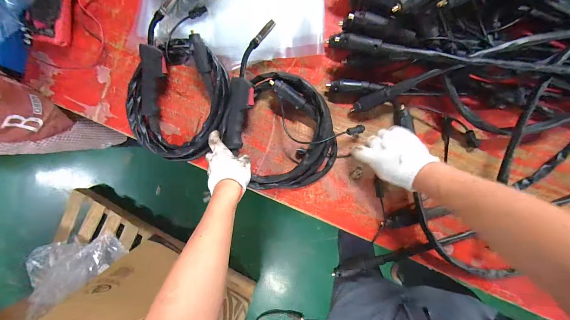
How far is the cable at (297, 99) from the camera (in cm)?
55.0
